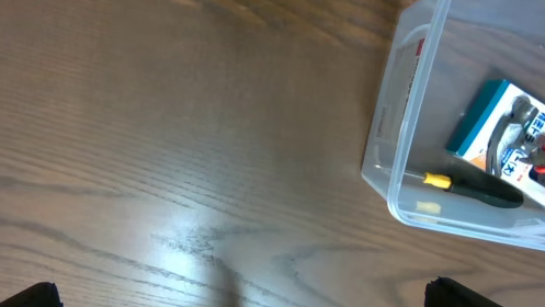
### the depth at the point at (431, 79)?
about 34.6 centimeters

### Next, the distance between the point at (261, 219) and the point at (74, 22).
about 24.6 centimeters

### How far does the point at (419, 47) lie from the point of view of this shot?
about 26.2 centimeters

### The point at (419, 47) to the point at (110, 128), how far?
about 26.6 centimeters

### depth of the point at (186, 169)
about 33.3 centimeters

